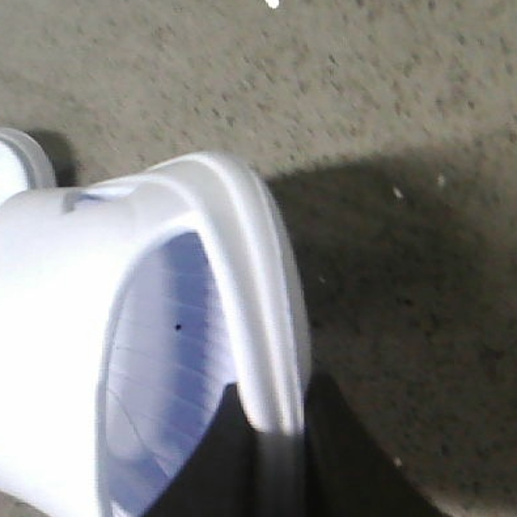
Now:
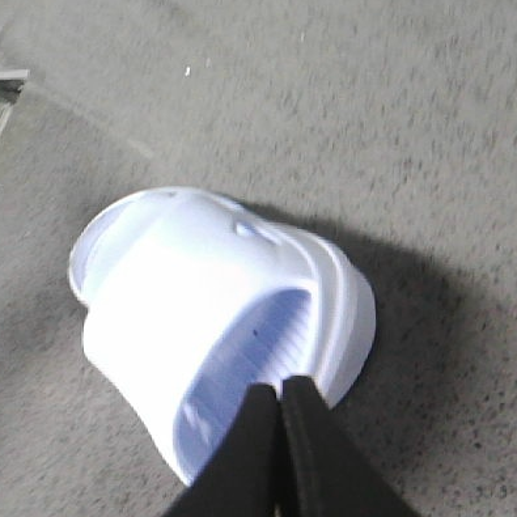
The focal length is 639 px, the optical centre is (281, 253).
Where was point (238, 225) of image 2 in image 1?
moved
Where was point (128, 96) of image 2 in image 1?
out of view
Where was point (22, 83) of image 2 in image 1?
out of view
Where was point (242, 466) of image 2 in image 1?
on the gripper
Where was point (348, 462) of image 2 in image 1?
on the gripper
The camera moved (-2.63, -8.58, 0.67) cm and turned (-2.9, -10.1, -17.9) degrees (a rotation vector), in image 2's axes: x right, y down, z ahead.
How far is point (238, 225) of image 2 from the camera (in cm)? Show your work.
Match in image 1: it moved, so can't triangulate
Depth by eye ≈ 25.8 cm
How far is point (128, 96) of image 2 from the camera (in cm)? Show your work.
Match in image 1: out of view, so can't triangulate
Depth by eye ≈ 59.3 cm
